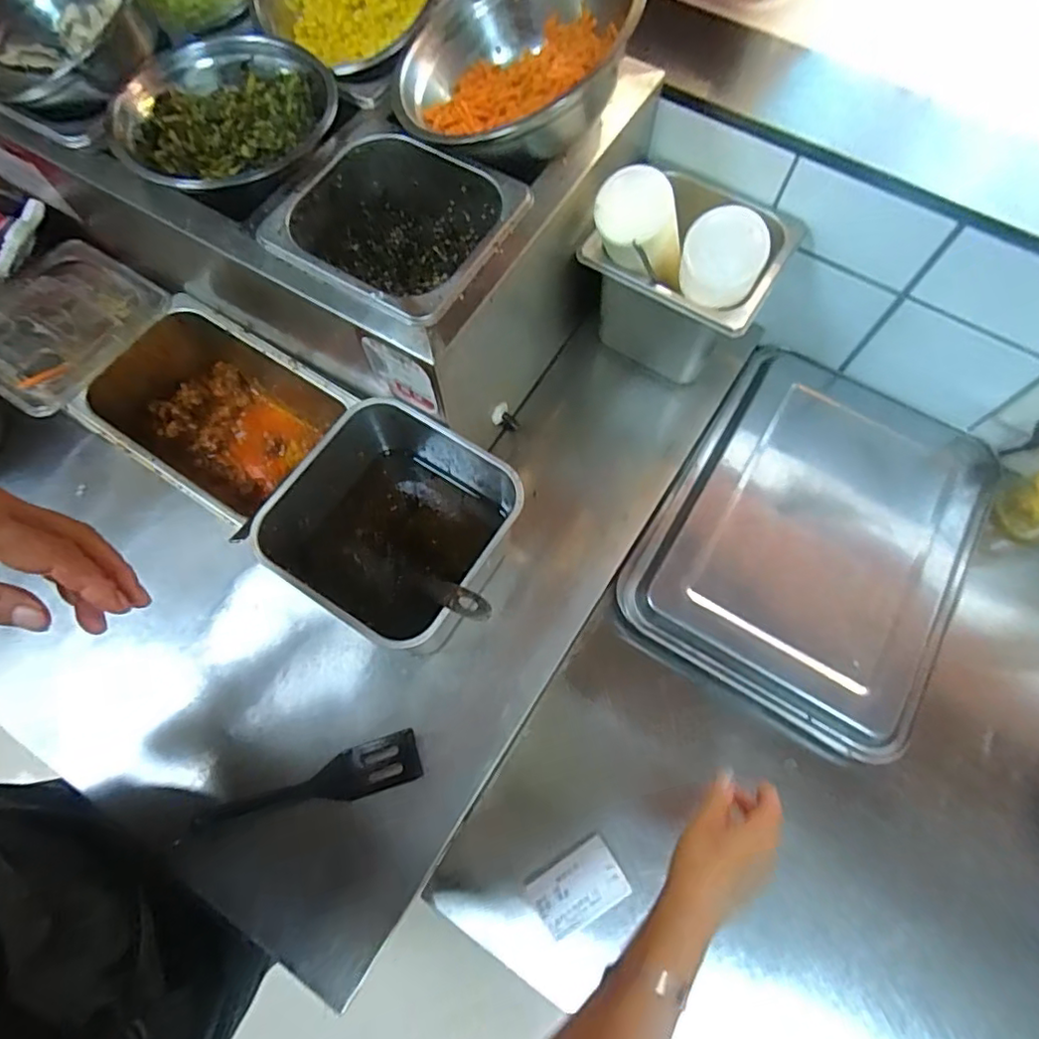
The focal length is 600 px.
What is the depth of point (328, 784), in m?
0.507
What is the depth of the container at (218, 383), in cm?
61.3
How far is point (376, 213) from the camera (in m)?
0.478
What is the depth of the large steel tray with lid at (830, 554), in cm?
63.7
